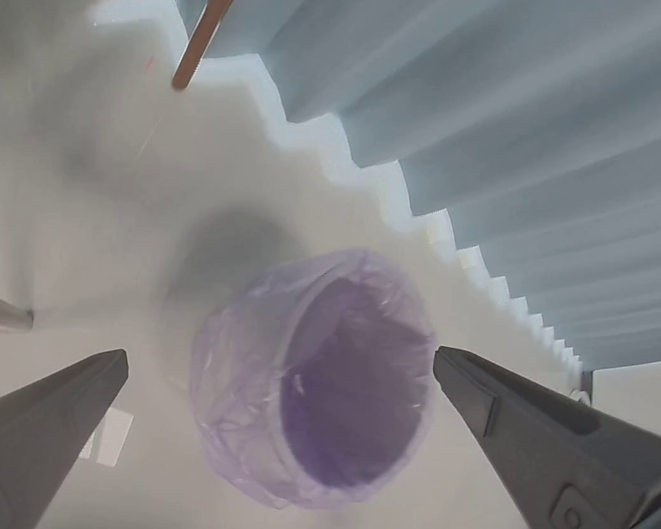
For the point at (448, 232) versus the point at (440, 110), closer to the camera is the point at (440, 110).
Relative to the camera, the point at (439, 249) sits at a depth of 0.87m.
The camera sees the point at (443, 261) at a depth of 0.88m.
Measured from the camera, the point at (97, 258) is 0.36m away.
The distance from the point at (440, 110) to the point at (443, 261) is 0.48m.
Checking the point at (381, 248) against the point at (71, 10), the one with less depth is the point at (71, 10).
